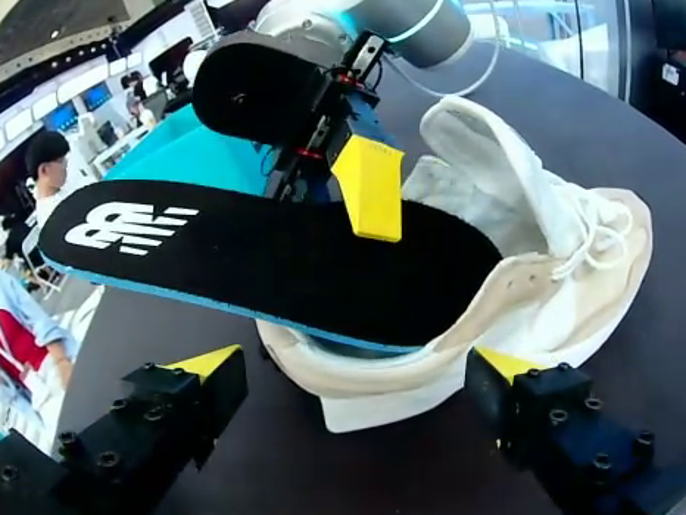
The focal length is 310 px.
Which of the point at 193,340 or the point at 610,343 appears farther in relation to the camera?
the point at 193,340

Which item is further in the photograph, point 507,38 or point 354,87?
point 507,38

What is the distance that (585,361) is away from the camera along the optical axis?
0.512 feet

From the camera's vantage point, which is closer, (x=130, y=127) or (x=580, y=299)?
(x=580, y=299)

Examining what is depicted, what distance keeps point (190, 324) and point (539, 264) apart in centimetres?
32.7

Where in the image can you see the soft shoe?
(536, 242)

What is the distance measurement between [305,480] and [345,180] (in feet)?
0.629

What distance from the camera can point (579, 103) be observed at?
35.9cm

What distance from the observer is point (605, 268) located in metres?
0.129

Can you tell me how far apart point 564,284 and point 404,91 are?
1.884ft

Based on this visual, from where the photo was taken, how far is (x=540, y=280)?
0.119 m

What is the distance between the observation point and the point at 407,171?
370 mm

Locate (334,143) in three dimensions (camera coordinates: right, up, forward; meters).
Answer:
(-0.004, 0.053, 0.138)

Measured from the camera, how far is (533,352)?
14.2cm

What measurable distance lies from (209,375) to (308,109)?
14.4 cm

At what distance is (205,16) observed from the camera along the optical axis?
476.7cm

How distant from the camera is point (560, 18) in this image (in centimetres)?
153.0

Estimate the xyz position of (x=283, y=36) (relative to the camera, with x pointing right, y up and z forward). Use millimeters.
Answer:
(-51, 177, 202)
